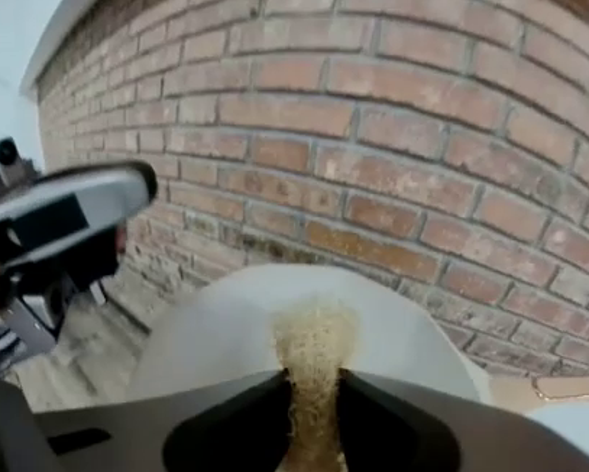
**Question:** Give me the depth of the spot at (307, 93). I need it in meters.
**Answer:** It's 0.30 meters away.

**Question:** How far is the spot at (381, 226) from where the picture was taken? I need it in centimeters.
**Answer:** 32 centimeters, roughly.

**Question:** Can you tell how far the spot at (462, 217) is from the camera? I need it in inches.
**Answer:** The depth is 10 inches.

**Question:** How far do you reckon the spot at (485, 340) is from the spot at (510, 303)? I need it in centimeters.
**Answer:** My estimate is 9 centimeters.

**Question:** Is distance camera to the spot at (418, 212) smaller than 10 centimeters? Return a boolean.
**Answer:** False

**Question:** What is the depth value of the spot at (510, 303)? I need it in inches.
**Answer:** Approximately 10 inches.

